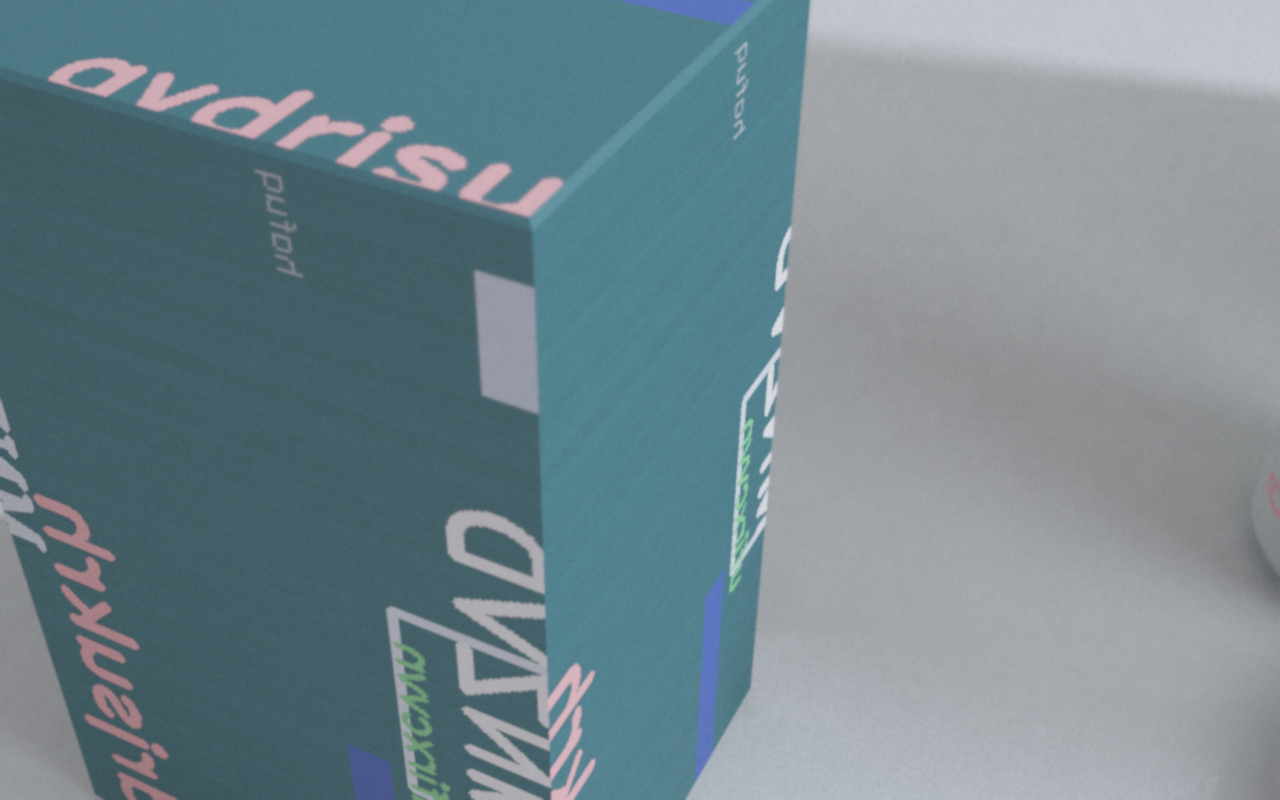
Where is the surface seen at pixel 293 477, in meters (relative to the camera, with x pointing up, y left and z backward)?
(-0.008, 0.037, -0.167)

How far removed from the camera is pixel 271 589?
18.2 centimetres

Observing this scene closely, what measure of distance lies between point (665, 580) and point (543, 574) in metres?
0.040

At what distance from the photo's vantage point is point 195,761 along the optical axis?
0.215m

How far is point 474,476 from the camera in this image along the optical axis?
0.154 meters

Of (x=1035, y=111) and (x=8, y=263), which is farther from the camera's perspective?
(x=1035, y=111)

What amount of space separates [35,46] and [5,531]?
0.149 m

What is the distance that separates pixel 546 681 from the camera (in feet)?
0.549

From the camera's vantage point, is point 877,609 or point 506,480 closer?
point 506,480

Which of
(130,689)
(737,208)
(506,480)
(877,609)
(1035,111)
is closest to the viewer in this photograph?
(506,480)

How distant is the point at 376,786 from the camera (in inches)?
7.72

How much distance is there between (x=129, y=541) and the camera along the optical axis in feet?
0.624

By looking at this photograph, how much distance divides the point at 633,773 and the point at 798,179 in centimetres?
20.8

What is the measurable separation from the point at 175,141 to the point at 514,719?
0.072 meters

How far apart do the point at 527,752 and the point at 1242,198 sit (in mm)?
272

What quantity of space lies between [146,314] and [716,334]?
0.211 feet

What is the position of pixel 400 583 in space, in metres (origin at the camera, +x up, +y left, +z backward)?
(-0.020, 0.026, -0.169)

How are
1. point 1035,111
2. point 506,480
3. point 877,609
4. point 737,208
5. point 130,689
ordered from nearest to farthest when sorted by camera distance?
point 506,480, point 737,208, point 130,689, point 877,609, point 1035,111

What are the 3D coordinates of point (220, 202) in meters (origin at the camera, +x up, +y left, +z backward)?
(0.019, 0.040, -0.148)

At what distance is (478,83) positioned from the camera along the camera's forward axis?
151mm

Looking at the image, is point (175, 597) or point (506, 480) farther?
point (175, 597)

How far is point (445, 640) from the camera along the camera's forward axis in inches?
6.75

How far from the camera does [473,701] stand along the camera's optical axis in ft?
0.576
